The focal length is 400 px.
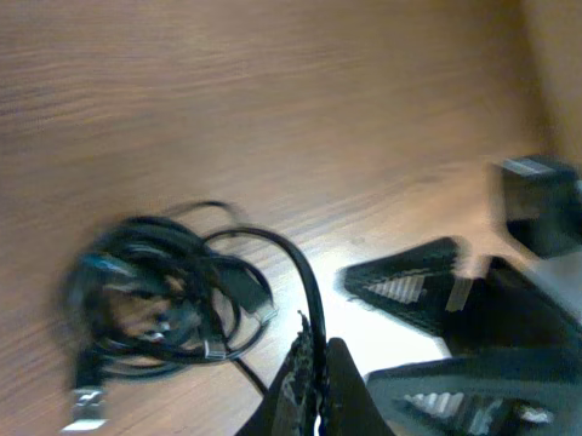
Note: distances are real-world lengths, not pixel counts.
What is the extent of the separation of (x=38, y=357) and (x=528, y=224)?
322mm

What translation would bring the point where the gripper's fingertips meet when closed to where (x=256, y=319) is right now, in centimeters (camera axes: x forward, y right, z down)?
(28.2, -4.0, 6.2)

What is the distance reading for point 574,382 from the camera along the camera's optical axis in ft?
0.419

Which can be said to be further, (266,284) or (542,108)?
(542,108)

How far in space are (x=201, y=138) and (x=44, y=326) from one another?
188mm

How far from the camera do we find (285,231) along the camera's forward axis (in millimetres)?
399

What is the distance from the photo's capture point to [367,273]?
236 millimetres

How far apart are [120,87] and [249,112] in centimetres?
11.3

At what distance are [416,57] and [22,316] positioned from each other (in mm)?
519

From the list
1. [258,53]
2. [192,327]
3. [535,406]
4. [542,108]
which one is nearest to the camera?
[535,406]

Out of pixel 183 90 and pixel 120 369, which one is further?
pixel 183 90

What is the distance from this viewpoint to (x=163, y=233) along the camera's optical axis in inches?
13.08

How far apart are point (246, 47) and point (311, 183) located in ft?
0.486

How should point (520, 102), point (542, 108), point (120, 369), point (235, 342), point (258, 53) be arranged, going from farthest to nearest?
point (542, 108) > point (520, 102) > point (258, 53) > point (235, 342) > point (120, 369)

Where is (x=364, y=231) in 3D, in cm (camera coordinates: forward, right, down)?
(45.6, 8.6, 1.6)

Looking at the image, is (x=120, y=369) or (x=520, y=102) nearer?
(x=120, y=369)

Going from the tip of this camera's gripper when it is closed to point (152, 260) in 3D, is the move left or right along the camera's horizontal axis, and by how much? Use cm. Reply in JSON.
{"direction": "left", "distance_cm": 11.8}

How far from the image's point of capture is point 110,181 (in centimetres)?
31.9

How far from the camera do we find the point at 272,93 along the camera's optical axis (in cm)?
40.1

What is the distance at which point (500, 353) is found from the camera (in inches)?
5.66

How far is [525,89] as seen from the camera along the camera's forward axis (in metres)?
0.694

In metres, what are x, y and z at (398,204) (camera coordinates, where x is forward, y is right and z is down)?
(0.489, 0.136, -0.018)

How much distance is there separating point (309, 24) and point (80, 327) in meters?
0.366

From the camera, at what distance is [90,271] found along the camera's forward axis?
30.7 cm

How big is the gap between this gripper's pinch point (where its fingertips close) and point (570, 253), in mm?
144

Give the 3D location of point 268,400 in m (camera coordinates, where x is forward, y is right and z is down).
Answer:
(0.065, -0.004, 0.030)

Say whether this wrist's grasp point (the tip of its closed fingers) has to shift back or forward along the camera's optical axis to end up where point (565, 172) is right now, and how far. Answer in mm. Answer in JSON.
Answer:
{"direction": "forward", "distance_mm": 63}
